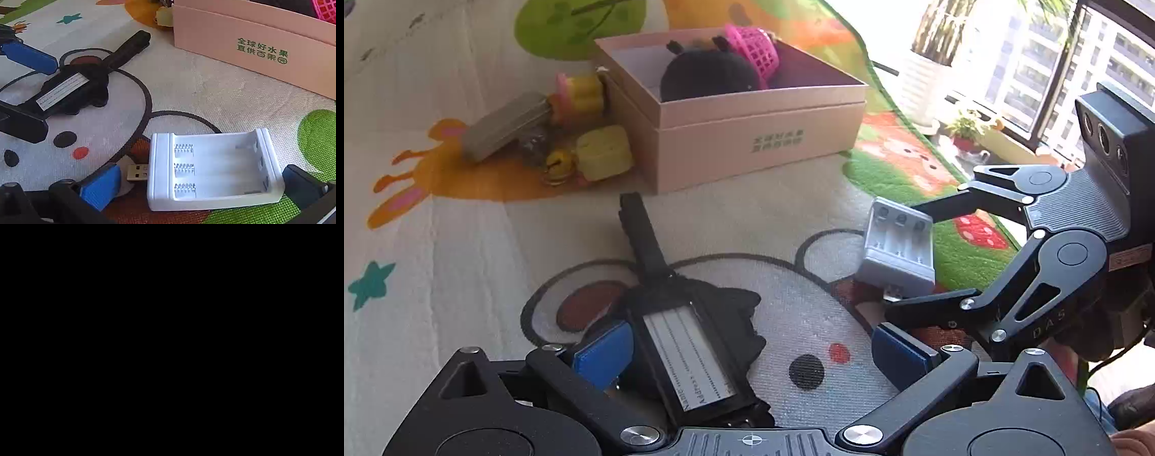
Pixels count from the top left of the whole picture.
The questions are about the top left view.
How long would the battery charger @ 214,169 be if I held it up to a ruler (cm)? 7.0 centimeters end to end.
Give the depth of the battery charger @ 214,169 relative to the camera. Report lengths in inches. Roughly 5.4 inches from the viewpoint.
